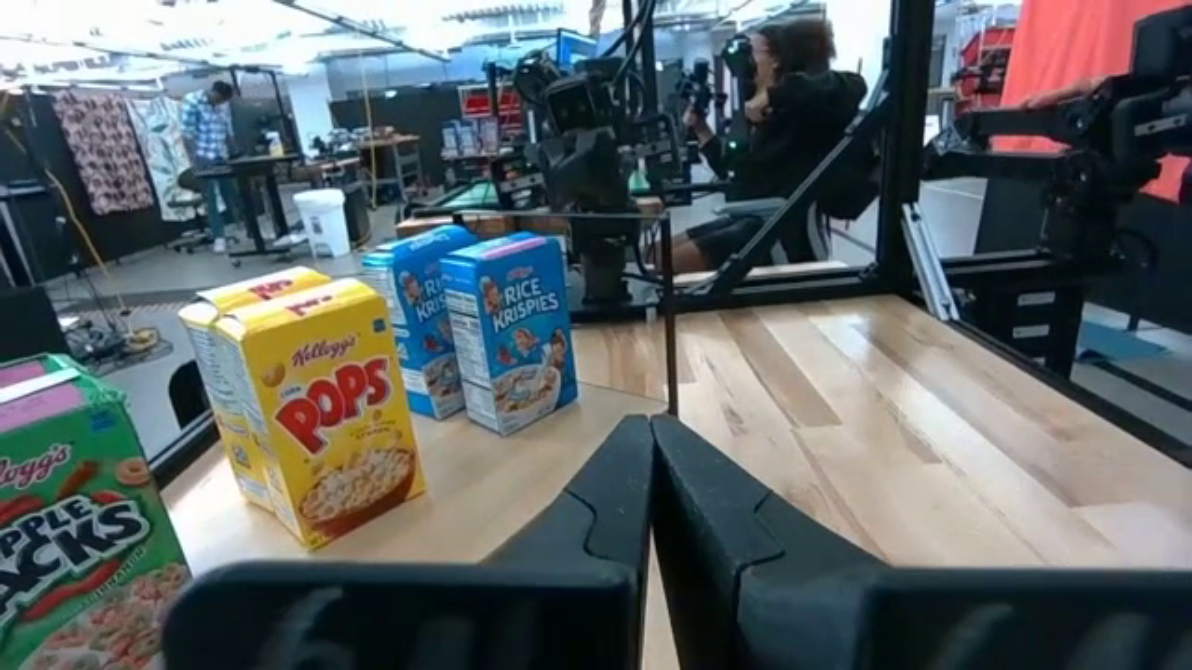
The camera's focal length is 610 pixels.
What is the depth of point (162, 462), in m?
0.484
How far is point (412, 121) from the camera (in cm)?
495.6
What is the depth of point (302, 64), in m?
4.805
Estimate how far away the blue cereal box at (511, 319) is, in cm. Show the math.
Physical size: about 12.7 cm
Endpoints: (496, 241), (531, 422)
Size in the image = sqrt((531 - 496)^2 + (422 - 241)^2) = 184 px
Depth = focal length * physical size / size in the image = 610 * 12.7 / 184 = 42.1 cm
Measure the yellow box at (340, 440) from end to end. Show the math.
Physical size: about 13.0 cm
Endpoints: (291, 294), (368, 520)
Size in the image = sqrt((368 - 291)^2 + (520 - 294)^2) = 239 px
